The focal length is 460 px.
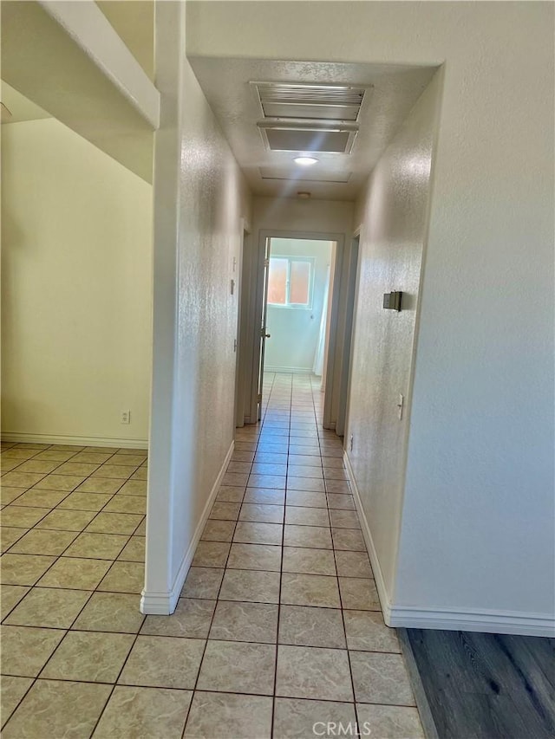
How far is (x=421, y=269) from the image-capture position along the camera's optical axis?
1.85 meters

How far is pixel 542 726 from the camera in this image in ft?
5.28

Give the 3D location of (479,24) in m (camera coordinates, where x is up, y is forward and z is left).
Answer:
(1.27, 1.70, -0.74)

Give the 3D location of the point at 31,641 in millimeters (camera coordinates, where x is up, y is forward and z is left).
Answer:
(-1079, 1839, 974)

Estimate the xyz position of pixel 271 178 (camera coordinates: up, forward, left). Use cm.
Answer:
(156, 377, 5)

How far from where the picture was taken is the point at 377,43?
1.74 meters

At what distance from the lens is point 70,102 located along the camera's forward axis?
165 cm

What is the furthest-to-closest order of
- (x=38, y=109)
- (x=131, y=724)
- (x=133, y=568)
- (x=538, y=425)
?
(x=38, y=109), (x=133, y=568), (x=538, y=425), (x=131, y=724)

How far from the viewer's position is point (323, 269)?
802 cm

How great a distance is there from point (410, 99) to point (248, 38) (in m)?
0.75

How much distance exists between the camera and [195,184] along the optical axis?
2.11 metres

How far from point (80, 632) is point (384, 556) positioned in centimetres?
138

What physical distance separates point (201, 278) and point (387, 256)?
108cm

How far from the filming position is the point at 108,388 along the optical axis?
3.98m

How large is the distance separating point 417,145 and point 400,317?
760 mm

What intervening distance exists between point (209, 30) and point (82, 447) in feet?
10.9

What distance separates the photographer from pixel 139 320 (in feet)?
12.7

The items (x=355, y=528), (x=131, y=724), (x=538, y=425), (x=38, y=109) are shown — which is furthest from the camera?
(x=38, y=109)

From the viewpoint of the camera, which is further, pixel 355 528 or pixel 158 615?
pixel 355 528

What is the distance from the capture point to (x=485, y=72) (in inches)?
67.7

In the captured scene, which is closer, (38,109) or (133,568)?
(133,568)

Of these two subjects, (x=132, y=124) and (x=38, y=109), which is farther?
(x=38, y=109)

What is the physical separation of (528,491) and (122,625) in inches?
71.1
